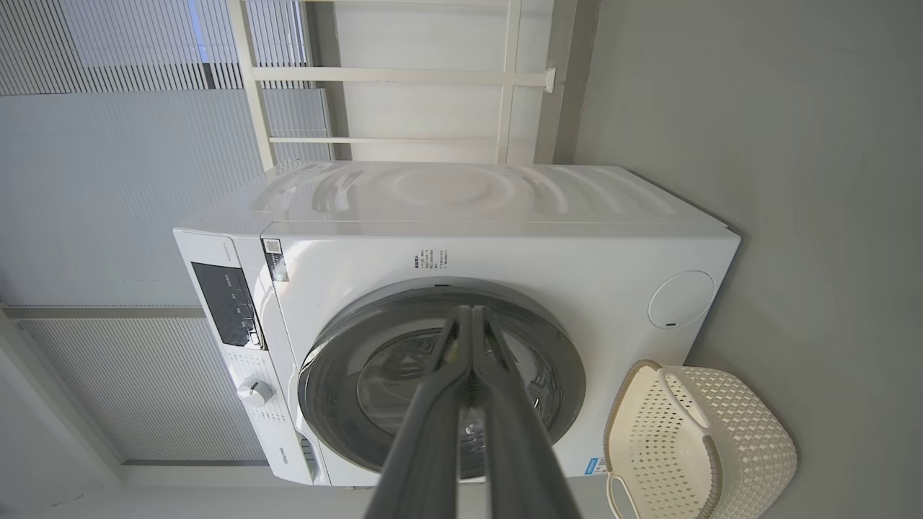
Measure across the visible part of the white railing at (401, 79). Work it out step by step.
Physical span ≈ 90.0 cm
Opposite edges: (243, 85), (554, 75)
Apparent span = sqrt((554 - 243)^2 + (85 - 75)^2) = 311 px
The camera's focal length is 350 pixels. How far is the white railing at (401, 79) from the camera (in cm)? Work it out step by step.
Depth = focal length * physical span / apparent span = 350 * 90.0 / 311 = 101.3 cm
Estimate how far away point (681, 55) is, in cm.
63.7
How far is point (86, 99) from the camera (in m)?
1.154
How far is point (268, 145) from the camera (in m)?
1.106
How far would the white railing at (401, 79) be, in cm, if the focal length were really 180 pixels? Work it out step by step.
Depth = focal length * physical span / apparent span = 180 * 90.0 / 311 = 52.1 cm
